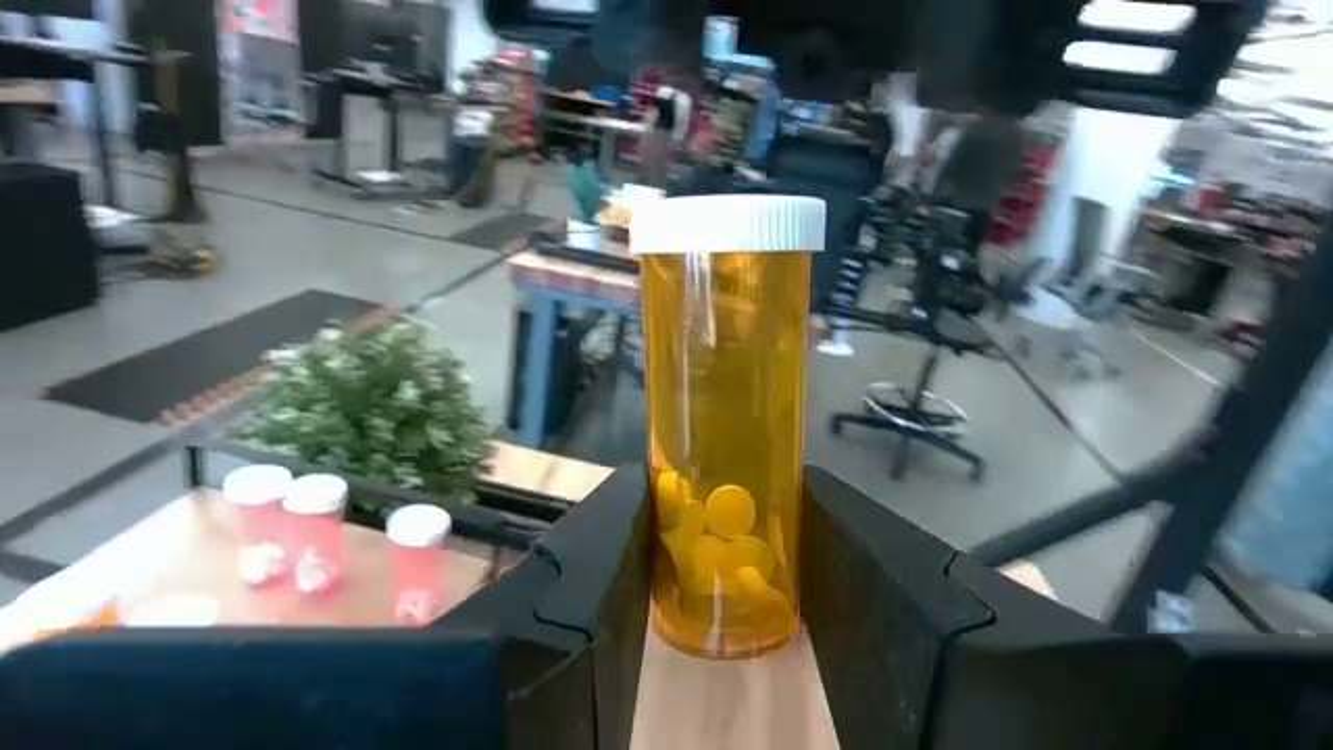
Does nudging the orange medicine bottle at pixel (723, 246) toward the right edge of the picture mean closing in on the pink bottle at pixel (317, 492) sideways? No.
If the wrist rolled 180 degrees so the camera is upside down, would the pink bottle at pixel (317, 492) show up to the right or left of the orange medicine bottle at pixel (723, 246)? Right.
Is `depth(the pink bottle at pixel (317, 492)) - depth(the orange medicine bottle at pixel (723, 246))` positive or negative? Positive.
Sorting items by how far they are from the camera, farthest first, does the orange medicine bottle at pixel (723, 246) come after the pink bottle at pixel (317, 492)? Yes.
